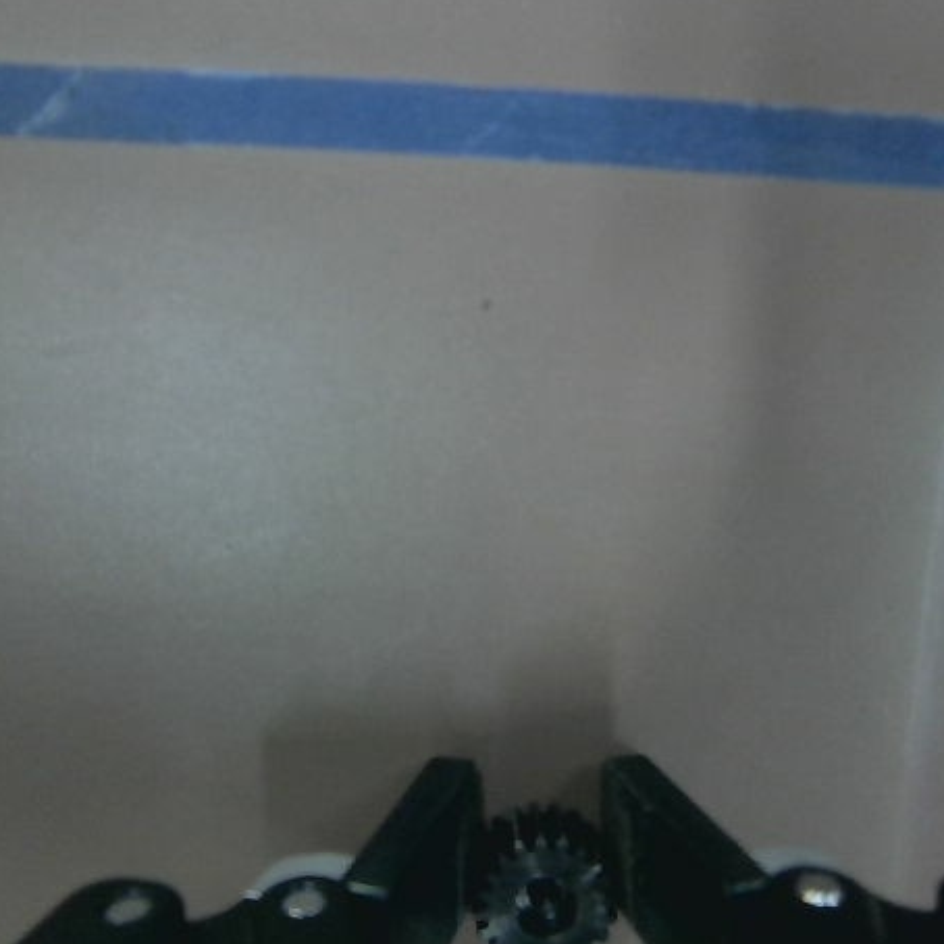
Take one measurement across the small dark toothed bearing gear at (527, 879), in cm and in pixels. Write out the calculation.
Real span ≈ 1.8 cm
Edge pixels: (477, 879), (601, 879)
Span in the image = 601 − 477 = 124 px
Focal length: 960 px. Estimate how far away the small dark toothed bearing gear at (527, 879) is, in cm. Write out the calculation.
Depth = focal length × real span / span in the image = 960 × 1.8 / 124 = 13.9 cm
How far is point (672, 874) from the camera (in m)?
0.115
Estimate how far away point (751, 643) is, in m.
0.148
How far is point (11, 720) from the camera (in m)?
0.148
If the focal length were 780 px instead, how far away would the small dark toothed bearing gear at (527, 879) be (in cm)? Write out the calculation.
Depth = focal length × real span / span in the image = 780 × 1.8 / 124 = 11.3 cm
